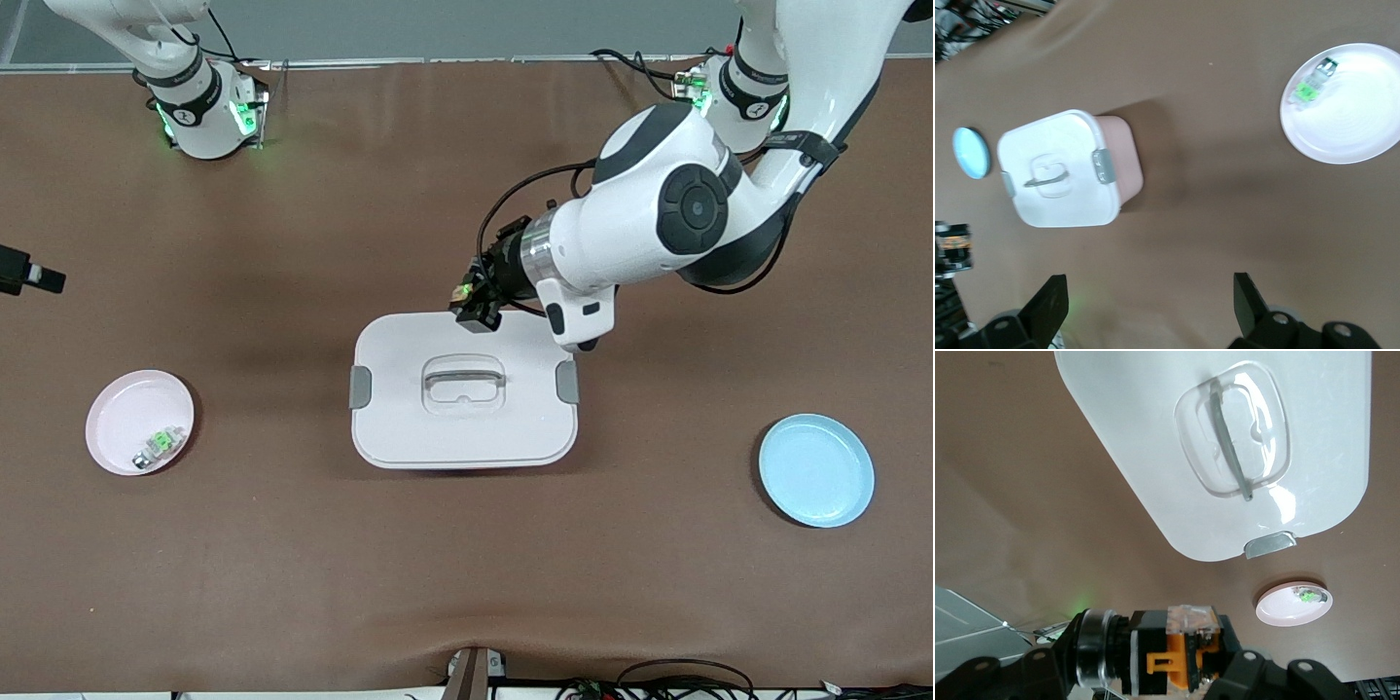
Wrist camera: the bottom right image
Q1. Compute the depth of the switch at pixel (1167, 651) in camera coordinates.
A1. Around 4.7 in.

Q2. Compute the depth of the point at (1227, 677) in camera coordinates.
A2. Around 3.7 in.

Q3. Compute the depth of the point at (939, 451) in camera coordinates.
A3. Around 17.5 in.

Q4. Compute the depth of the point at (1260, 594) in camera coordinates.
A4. Around 26.9 in.

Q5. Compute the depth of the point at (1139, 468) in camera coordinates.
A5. Around 11.3 in.

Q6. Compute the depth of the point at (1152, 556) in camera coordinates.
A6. Around 23.6 in.

